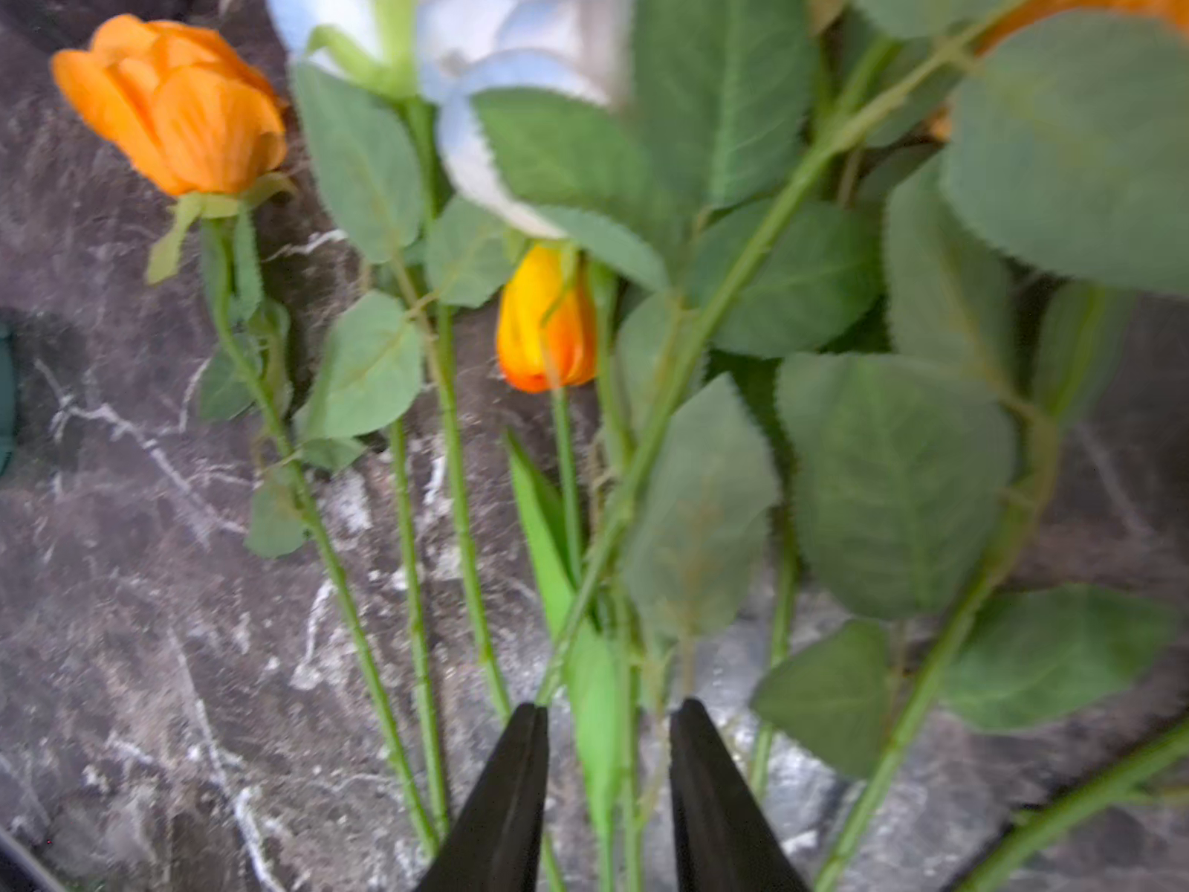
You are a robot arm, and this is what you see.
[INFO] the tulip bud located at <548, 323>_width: 2.9 centimetres
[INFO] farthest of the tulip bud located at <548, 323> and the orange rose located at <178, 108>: the orange rose
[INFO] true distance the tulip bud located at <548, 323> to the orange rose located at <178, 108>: 18.0 centimetres
